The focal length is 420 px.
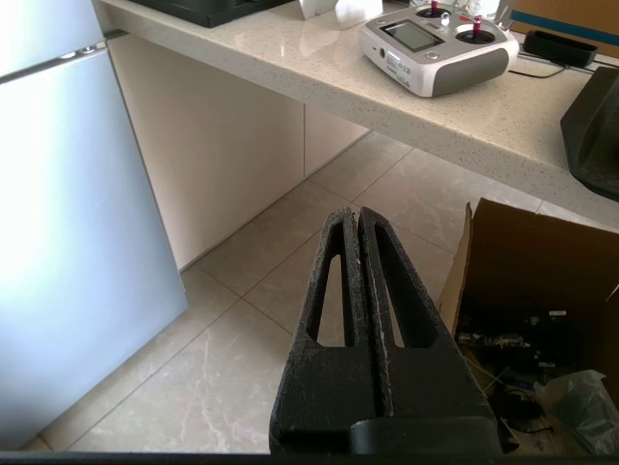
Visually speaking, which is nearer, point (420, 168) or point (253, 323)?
point (253, 323)

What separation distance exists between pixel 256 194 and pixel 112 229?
556 mm

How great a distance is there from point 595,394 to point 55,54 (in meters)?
1.10

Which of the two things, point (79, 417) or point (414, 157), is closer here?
point (79, 417)

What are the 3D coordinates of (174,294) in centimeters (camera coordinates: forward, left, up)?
(115.6, 36.9, -17.0)

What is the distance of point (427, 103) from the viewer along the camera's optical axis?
488 mm

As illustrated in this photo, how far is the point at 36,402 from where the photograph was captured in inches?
37.43

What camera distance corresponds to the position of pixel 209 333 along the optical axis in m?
1.21

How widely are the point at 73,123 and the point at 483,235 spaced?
3.131 ft

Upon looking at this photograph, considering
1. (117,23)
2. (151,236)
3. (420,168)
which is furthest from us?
(420,168)

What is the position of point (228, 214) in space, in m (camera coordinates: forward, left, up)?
(1.310, 0.250, 0.058)

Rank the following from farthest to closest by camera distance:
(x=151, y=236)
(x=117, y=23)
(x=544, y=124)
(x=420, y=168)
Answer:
1. (x=420, y=168)
2. (x=151, y=236)
3. (x=117, y=23)
4. (x=544, y=124)

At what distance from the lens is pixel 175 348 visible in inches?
46.32

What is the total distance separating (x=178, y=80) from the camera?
952mm

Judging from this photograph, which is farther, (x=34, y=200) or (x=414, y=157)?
(x=414, y=157)

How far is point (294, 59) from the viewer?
56.2cm

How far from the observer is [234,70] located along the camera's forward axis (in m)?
0.60

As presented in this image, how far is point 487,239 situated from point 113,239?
907 mm

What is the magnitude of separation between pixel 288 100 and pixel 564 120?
0.98 metres

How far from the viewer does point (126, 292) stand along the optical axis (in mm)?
1009

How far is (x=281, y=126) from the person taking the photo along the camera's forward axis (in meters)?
1.32

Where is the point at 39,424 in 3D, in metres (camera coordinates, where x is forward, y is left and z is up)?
(0.994, 0.635, -0.451)

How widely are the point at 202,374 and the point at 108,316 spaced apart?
0.29 metres
